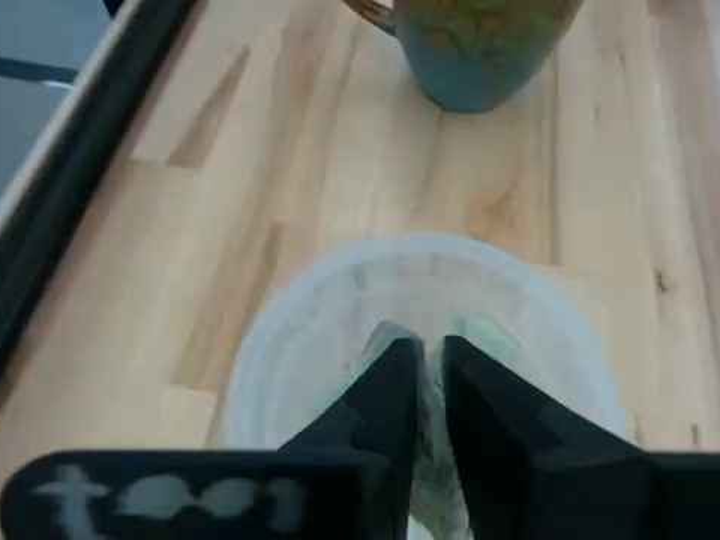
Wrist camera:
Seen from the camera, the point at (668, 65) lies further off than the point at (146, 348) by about 100 mm.
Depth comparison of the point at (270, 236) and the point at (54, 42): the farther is the point at (54, 42).
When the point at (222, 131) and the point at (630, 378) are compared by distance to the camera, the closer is the point at (630, 378).
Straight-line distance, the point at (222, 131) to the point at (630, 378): 263 mm.
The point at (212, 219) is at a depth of 267 mm.
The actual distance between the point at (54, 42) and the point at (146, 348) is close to 1663 mm.
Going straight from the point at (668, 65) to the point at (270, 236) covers 306 mm.
